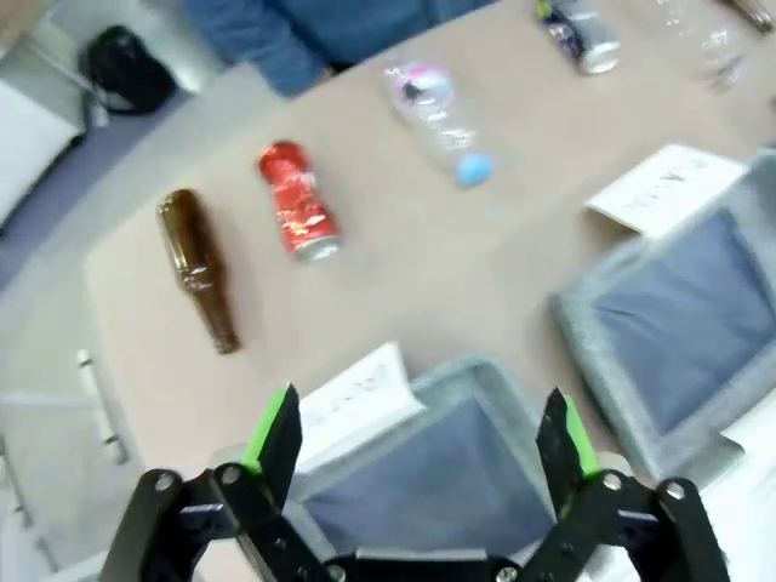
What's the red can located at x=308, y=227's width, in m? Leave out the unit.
0.044
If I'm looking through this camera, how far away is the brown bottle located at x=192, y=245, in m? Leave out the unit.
0.437
